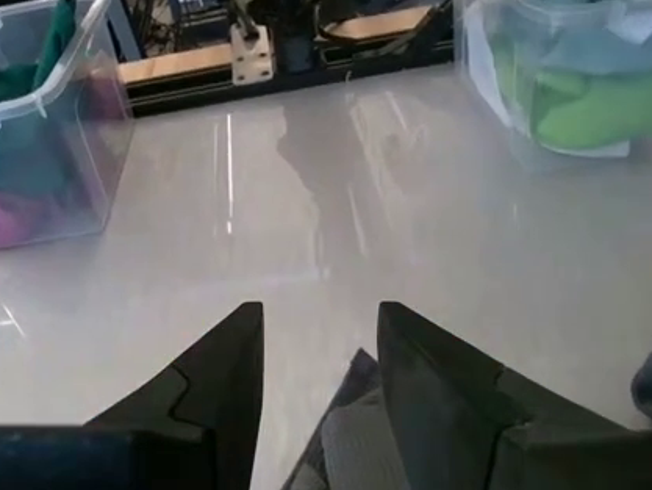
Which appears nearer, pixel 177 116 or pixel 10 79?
pixel 10 79

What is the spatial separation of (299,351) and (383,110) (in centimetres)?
32.1

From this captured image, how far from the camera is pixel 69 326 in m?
0.394

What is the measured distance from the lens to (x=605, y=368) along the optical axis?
0.330 m

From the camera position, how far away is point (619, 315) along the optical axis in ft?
1.171

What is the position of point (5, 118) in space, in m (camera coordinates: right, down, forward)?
(-0.240, -0.095, 0.356)

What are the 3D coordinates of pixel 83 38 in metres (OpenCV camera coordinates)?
(-0.217, -0.185, 0.432)

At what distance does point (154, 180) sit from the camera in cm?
52.4

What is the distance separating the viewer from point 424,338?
0.087 metres

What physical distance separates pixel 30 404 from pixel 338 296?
0.778 ft

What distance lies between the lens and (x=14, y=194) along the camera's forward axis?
0.421m

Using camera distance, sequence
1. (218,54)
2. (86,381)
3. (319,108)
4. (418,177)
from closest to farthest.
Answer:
(86,381), (418,177), (319,108), (218,54)

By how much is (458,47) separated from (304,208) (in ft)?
0.905

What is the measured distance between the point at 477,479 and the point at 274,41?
60.3 cm

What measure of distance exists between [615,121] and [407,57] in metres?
0.264

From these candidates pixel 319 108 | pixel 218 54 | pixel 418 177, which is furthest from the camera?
pixel 218 54

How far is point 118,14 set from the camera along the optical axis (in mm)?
1606

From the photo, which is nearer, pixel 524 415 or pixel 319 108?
pixel 524 415

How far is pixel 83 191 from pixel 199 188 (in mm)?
113

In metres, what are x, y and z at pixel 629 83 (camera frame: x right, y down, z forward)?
(0.237, -0.127, 0.417)

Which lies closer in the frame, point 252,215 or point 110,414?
point 110,414

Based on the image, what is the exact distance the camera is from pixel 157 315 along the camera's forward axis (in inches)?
15.48

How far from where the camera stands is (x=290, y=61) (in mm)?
610
